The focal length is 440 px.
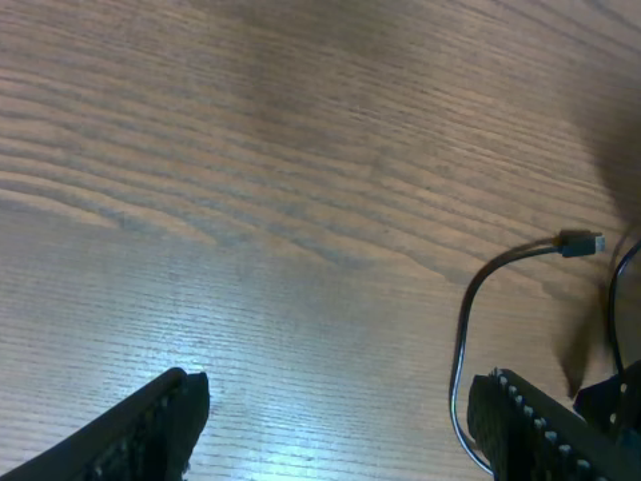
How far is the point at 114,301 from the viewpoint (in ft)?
0.905

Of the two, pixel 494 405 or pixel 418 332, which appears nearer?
pixel 494 405

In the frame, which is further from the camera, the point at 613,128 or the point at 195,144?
the point at 613,128

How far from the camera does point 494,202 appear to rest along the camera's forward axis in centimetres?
31.1

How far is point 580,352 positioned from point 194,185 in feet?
1.032

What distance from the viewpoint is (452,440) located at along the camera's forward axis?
12.54 inches

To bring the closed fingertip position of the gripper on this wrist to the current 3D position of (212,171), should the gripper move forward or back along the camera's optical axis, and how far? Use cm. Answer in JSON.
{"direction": "forward", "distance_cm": 18.4}

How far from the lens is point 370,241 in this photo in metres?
0.298

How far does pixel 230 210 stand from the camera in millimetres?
283

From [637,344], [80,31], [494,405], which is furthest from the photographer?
[637,344]

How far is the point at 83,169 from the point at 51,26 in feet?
0.276

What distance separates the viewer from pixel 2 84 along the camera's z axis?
0.847 feet

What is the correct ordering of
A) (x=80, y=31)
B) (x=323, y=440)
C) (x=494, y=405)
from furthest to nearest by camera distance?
(x=323, y=440) → (x=80, y=31) → (x=494, y=405)

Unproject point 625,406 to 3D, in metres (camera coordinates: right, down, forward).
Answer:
(0.190, 0.104, 0.258)

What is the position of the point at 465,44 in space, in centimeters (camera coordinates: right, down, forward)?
(10.2, -13.8, 29.9)

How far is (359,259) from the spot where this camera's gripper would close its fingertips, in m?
0.206

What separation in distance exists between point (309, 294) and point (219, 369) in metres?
0.076

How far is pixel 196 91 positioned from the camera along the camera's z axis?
0.902ft

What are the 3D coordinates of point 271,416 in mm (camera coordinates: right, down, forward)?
(-33, 120, 297)

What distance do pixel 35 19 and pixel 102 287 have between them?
16.2 centimetres

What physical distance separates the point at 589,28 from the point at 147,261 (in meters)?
0.357

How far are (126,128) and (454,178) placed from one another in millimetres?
218

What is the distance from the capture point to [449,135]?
0.991ft

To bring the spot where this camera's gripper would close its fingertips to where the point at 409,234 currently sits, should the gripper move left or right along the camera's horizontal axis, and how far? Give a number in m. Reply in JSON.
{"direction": "right", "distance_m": 0.059}

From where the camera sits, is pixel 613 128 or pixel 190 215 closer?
pixel 190 215

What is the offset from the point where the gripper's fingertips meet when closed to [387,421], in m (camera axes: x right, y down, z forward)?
(0.045, 0.097, 0.215)

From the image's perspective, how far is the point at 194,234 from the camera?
280 mm
